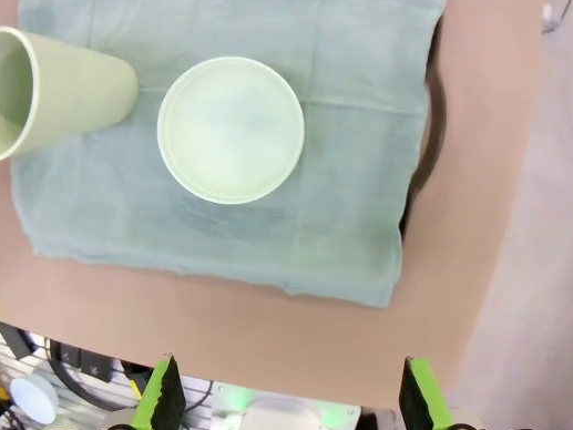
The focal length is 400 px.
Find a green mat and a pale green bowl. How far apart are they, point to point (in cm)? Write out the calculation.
Green mat: pixel (337, 125), depth ~ 33.1 cm
Pale green bowl: pixel (232, 130), depth ~ 32.4 cm
Difference in the image plane ~ 8.9 cm
Depth difference = 33.1 - 32.4 = 0.7 cm
Distance = sqrt(difference in the image plane**2 + depth difference**2) = sqrt(8.9**2 + 0.7**2) = 8.9 cm
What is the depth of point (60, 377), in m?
0.667
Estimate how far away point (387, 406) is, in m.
0.434
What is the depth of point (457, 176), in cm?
34.1
